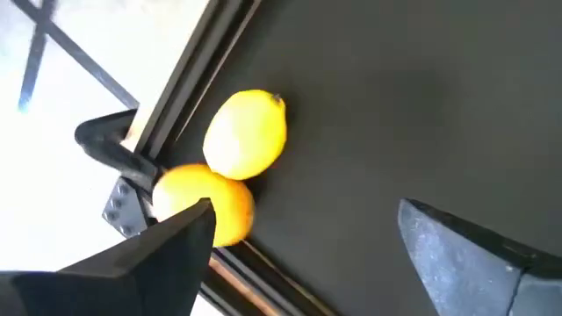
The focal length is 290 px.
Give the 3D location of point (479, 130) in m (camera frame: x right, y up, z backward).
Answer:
(0.113, 0.018, -0.163)

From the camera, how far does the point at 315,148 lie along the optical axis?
0.198 metres

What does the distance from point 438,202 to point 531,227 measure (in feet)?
0.181

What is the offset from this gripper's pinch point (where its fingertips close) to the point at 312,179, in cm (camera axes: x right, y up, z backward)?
(1.1, 0.6, -9.7)

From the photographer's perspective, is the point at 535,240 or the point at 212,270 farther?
the point at 212,270

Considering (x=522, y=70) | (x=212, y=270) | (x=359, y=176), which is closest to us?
(x=522, y=70)

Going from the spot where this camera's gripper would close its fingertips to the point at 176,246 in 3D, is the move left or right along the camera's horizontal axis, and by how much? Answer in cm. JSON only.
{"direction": "left", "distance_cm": 3.8}

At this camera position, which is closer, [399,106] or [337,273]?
[399,106]

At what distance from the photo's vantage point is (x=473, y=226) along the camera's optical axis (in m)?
0.080

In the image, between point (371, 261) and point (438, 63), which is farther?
point (371, 261)

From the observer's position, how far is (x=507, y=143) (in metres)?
0.161

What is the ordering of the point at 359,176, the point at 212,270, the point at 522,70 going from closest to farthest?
the point at 522,70 < the point at 359,176 < the point at 212,270

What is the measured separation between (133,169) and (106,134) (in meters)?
0.036

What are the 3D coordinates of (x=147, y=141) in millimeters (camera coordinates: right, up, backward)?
(-110, 16, -230)

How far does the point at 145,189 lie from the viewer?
24.0 cm

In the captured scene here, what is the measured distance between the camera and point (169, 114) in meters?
0.217

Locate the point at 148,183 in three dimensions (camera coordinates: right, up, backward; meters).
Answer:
(-0.110, -0.018, -0.232)

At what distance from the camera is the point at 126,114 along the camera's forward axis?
0.235m

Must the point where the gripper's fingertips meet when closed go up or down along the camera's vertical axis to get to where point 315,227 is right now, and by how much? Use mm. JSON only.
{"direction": "down", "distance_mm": 32}

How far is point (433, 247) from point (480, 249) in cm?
1.9

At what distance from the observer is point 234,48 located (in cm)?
19.4

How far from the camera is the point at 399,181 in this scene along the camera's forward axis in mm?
187

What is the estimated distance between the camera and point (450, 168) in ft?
0.574

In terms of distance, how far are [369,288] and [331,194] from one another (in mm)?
85

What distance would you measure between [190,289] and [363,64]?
0.150 metres

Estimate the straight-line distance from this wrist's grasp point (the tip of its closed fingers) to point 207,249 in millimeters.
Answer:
40

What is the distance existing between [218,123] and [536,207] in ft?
0.643
